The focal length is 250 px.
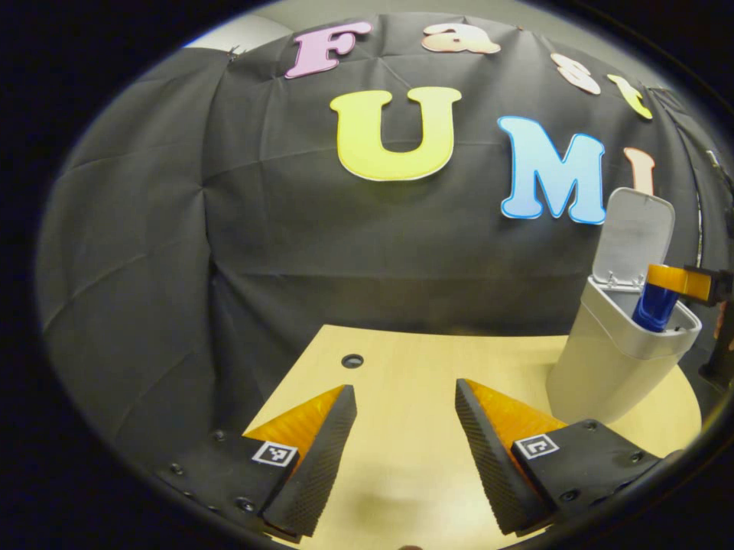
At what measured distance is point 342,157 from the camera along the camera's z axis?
1.598 ft

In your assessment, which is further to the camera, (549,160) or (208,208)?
(208,208)

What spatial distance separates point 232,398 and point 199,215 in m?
0.788

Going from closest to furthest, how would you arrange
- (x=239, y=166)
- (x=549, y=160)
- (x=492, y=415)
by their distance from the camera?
(x=492, y=415) < (x=549, y=160) < (x=239, y=166)

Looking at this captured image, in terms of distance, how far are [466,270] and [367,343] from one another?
0.308 metres

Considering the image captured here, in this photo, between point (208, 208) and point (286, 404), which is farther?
point (208, 208)

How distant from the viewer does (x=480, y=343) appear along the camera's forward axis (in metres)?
0.537

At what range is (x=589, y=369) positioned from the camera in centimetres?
23.0

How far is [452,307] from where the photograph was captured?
22.09 inches

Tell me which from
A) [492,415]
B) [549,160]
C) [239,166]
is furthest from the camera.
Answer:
[239,166]

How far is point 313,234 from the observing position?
1.911 feet

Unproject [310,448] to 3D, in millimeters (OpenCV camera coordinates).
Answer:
(-24, 74, 70)

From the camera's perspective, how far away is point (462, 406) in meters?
0.106

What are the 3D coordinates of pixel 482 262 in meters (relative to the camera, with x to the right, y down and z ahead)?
(0.254, -0.033, 0.497)

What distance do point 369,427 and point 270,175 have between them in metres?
0.674

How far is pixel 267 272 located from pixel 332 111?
0.516 m

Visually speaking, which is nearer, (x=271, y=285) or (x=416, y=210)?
(x=416, y=210)

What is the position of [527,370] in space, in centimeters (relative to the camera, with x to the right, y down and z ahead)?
(35.4, 24.6, 42.3)

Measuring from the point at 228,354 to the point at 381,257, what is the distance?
73.6 centimetres

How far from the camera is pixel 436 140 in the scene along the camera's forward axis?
0.421m

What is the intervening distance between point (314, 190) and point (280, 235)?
0.165 metres

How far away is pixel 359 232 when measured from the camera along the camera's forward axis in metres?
0.550

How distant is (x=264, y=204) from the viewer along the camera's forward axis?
58.9cm
